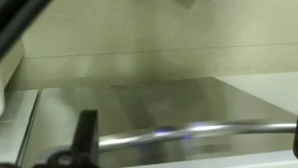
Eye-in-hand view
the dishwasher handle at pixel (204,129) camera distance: 59.7 centimeters
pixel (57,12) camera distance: 126.6 centimeters
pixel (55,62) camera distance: 130.0 centimeters
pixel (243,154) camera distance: 58.4 centimeters
